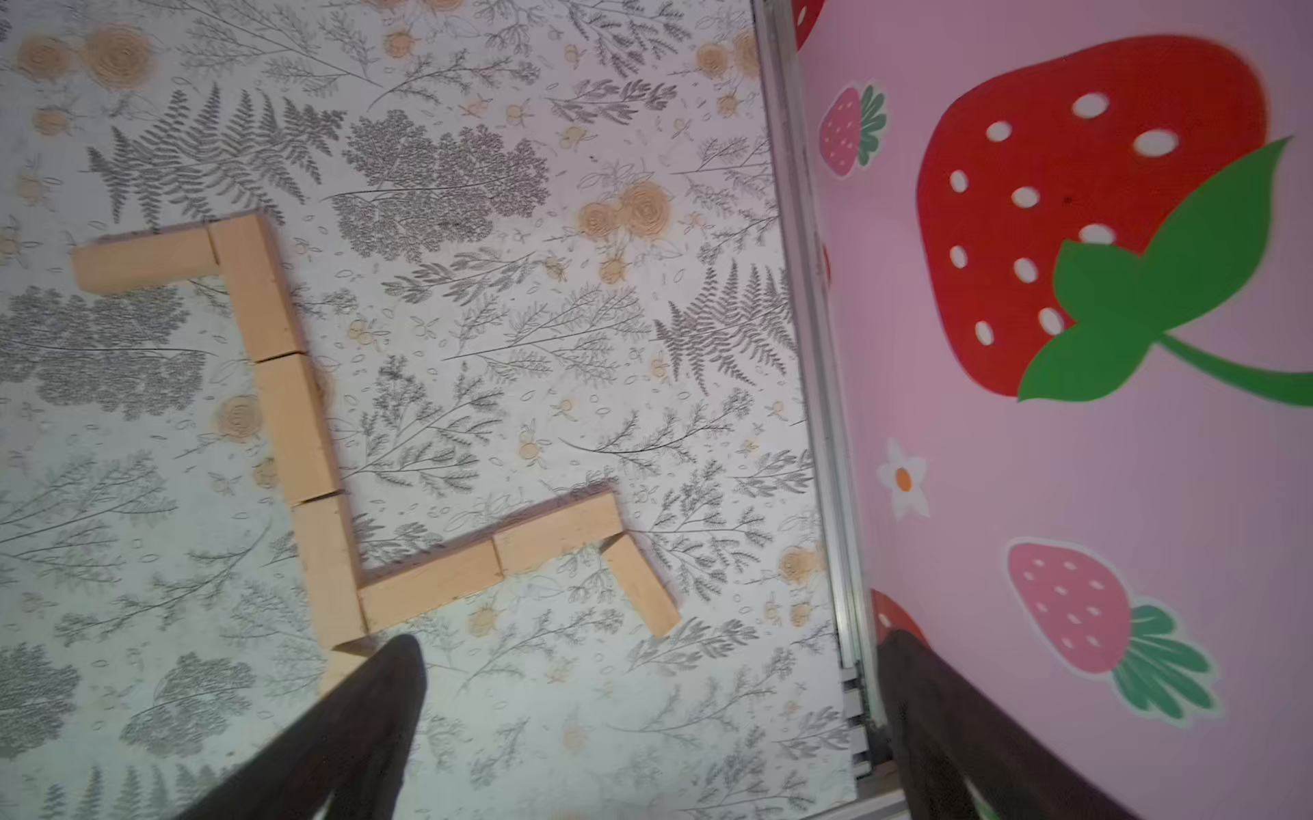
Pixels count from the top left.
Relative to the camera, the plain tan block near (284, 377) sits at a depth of thirty-one centimetres.
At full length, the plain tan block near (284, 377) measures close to nine centimetres.
